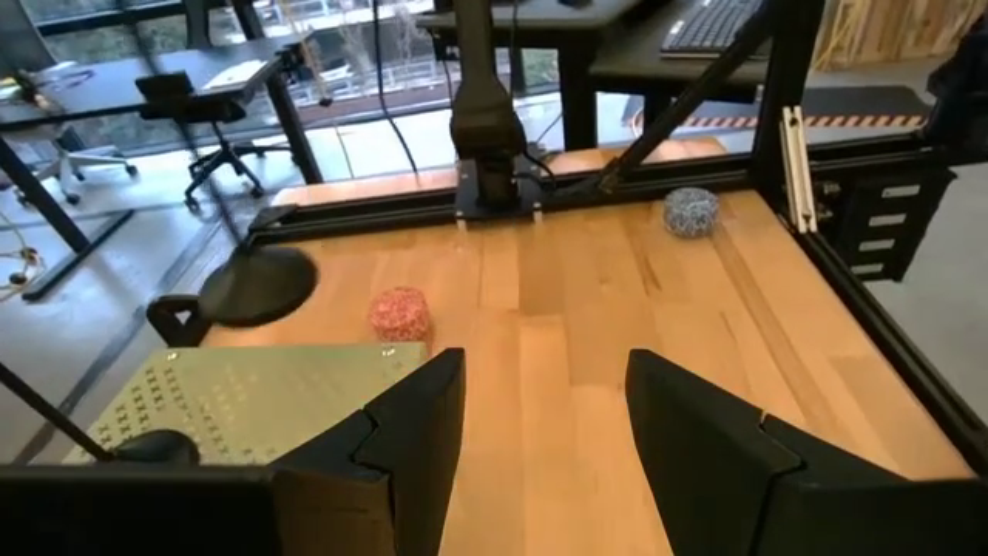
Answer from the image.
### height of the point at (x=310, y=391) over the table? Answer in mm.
138 millimeters

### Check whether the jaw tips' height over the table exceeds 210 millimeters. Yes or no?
yes

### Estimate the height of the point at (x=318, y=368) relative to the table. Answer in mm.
138 millimeters

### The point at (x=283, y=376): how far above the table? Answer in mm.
137 millimeters

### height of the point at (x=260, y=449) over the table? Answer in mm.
137 millimeters

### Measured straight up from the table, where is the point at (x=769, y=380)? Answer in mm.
0 millimeters

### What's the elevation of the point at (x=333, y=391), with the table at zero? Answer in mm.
137 millimeters

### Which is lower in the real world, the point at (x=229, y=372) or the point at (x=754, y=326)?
the point at (x=754, y=326)

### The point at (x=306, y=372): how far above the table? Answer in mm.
138 millimeters

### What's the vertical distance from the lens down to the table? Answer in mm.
387 millimeters

